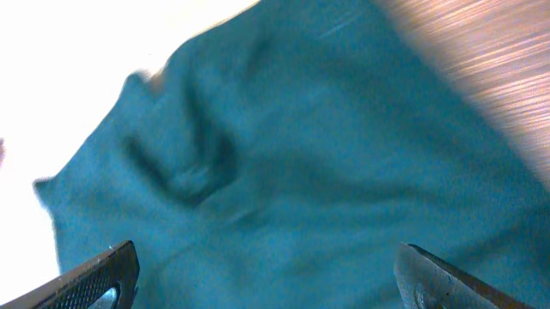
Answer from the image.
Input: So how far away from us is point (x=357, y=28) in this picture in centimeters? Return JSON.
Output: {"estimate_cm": 26.3}
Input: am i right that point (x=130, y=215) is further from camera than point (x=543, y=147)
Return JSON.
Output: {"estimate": true}
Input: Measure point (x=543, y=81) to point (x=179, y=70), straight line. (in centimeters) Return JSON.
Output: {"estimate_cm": 35.6}
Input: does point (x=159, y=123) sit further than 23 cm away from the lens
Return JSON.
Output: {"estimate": true}
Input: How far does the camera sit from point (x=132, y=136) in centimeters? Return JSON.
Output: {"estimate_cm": 37.6}
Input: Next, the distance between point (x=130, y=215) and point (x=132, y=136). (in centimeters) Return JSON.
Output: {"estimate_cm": 10.5}
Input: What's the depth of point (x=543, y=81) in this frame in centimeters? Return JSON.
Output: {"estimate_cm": 19.4}
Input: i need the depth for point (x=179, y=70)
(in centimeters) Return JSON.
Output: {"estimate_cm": 35.9}
